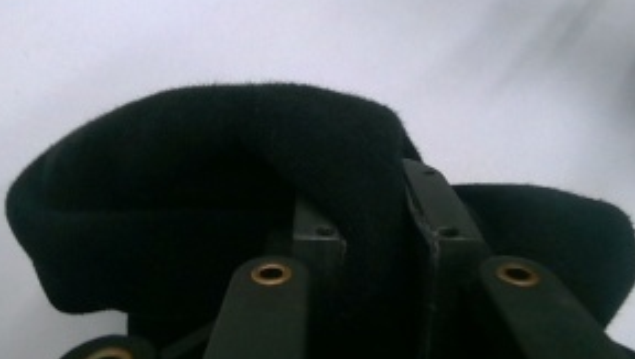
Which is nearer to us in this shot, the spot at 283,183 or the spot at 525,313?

the spot at 525,313

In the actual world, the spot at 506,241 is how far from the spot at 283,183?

~6 cm

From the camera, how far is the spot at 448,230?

~8 cm

